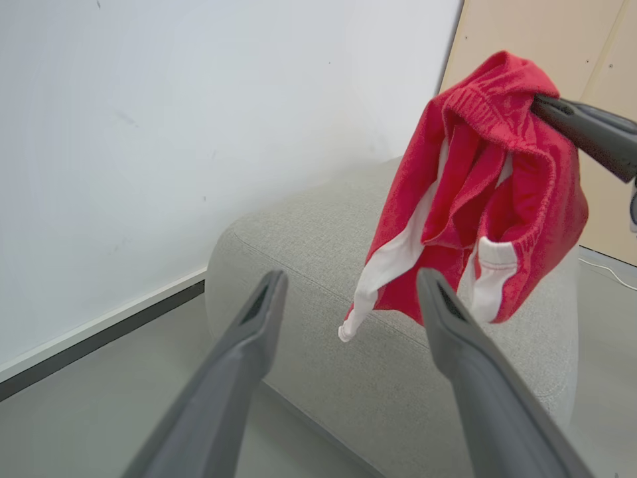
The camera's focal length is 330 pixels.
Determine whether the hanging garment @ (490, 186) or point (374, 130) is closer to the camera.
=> It's the hanging garment @ (490, 186).
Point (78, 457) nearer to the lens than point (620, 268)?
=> Yes
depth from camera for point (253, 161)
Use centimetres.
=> 83.5 centimeters.
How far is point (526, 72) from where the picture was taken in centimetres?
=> Point (526, 72) sits about 18.3 centimeters away.
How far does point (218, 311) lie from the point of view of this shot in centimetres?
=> 56.0 centimeters or so.
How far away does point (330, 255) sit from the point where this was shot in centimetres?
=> 46.8 centimeters.
